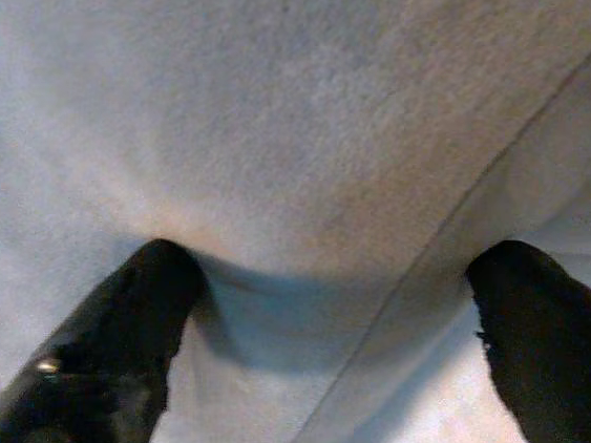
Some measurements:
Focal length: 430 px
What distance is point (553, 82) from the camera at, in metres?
approximately 0.063 metres
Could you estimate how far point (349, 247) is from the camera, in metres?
approximately 0.075 metres
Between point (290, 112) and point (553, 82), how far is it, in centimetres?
approximately 4.0 centimetres
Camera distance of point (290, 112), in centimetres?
approximately 6.4 centimetres
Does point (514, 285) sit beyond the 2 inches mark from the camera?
yep
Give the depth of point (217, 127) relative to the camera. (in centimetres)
approximately 6.8 centimetres
